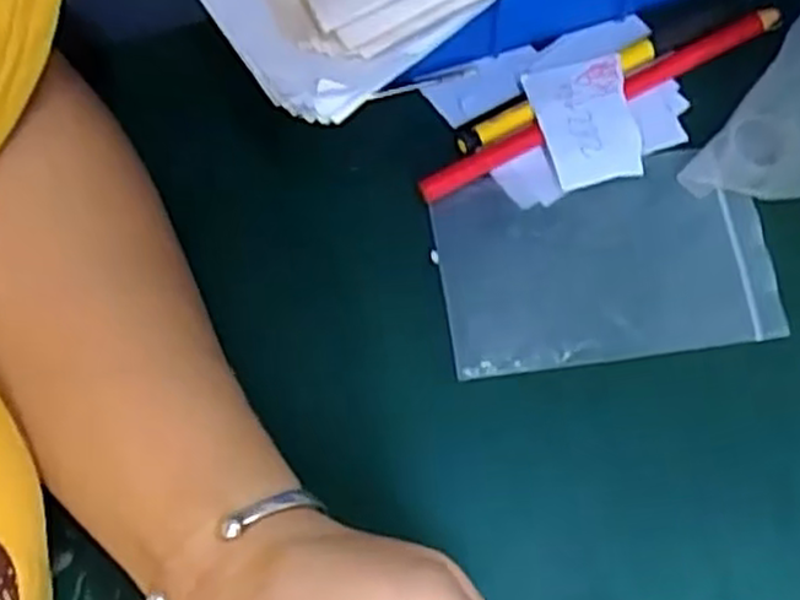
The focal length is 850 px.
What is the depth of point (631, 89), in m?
0.34
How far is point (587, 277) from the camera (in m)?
0.32
